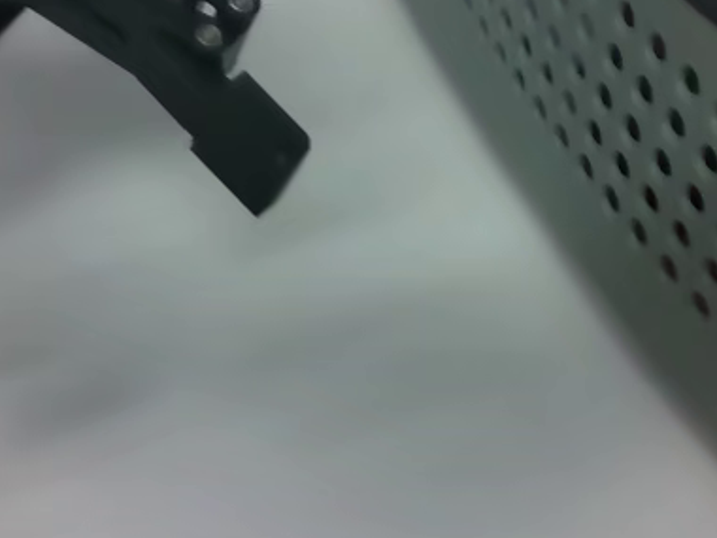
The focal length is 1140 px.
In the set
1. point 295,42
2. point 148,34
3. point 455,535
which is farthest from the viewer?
point 295,42

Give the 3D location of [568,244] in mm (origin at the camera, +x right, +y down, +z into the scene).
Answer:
(49, -6, 269)

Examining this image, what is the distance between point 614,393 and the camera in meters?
0.26

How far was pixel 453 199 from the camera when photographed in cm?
29.2

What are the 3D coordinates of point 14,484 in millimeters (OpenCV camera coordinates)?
(-73, 46, 244)

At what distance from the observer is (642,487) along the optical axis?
24.3cm

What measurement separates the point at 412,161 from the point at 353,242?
0.03m

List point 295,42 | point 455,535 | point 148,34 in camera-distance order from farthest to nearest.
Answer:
point 295,42
point 455,535
point 148,34

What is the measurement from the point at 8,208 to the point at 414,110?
0.363ft

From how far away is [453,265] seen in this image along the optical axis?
27.9cm

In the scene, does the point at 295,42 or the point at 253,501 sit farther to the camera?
the point at 295,42

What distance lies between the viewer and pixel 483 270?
27.8 cm

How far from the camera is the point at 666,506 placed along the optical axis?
0.24m

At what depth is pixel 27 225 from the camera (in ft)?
0.94

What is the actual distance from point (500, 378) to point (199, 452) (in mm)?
69

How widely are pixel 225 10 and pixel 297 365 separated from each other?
0.09 metres

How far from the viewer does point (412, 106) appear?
12.30 inches

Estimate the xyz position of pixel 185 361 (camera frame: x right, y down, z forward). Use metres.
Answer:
(-0.040, 0.021, 0.262)

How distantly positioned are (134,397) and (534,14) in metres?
0.12

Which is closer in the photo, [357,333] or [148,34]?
[148,34]

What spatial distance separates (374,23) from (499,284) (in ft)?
0.33

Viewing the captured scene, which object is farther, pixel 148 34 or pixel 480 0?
pixel 480 0

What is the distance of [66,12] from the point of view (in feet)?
0.66
